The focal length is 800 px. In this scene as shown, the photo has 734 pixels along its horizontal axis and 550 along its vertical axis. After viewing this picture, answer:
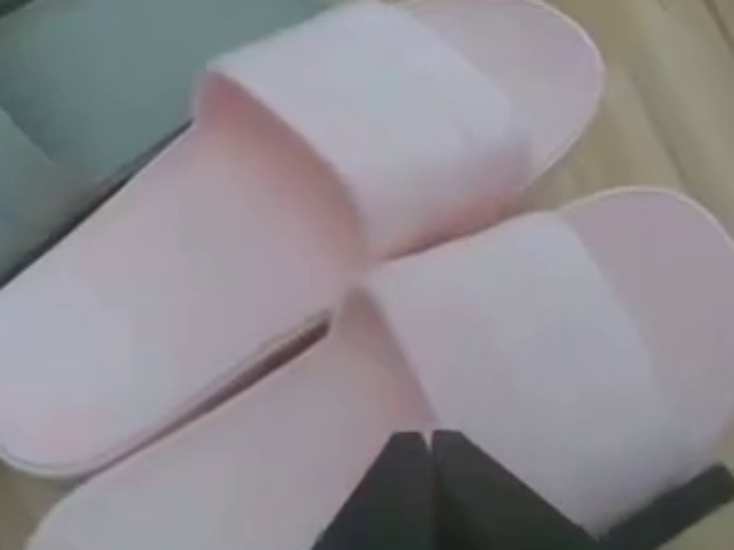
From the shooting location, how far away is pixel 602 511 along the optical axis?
220mm

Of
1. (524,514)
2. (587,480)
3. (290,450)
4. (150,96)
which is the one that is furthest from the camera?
(150,96)

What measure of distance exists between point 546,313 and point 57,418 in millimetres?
156

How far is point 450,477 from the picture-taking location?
0.089 meters

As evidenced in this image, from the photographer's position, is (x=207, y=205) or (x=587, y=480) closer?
(x=587, y=480)

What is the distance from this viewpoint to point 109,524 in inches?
9.31

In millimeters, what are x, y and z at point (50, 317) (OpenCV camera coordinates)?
(-107, 15, 266)

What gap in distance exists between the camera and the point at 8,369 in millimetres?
257

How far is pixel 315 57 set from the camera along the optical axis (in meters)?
0.267

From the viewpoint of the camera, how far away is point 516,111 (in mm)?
287

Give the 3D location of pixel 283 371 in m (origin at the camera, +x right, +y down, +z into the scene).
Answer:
(-0.027, 0.032, 0.256)

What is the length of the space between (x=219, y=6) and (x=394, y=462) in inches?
10.51

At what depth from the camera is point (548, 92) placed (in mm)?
290

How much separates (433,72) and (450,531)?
207 millimetres

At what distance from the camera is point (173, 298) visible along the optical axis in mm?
268

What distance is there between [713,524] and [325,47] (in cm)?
30.0

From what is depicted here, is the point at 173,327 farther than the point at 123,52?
No

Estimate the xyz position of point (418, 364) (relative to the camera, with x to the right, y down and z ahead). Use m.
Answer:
(0.014, 0.025, 0.217)

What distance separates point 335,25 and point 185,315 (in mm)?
112

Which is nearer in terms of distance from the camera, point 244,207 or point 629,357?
point 629,357

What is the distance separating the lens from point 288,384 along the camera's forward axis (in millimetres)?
254

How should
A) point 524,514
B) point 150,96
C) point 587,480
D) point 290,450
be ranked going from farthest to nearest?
point 150,96
point 290,450
point 587,480
point 524,514

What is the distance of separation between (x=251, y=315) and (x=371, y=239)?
0.051m
